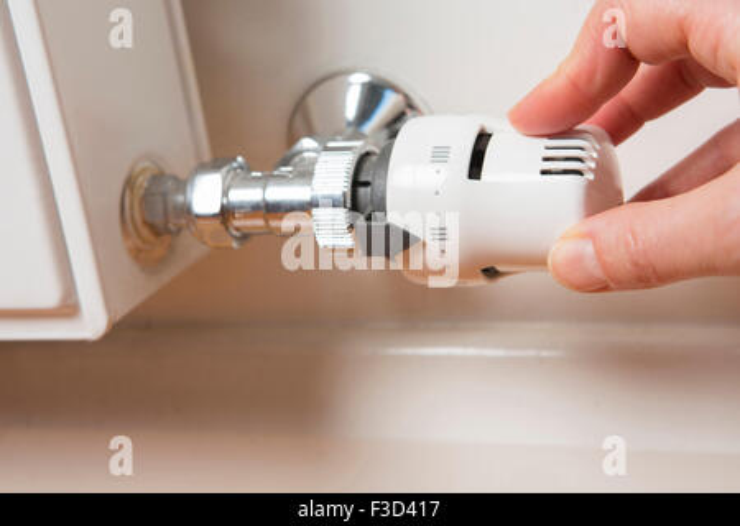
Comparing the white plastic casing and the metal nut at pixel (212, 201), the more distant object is the metal nut.
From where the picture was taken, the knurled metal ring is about 37.9 cm away.
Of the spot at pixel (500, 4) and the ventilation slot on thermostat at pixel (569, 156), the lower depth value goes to the ventilation slot on thermostat at pixel (569, 156).
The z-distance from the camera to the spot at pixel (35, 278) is 37.8 cm.
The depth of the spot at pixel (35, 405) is 51.9 cm.
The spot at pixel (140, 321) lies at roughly 52.7 cm from the camera.
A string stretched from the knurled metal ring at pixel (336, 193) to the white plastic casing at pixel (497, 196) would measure 5.8 cm.
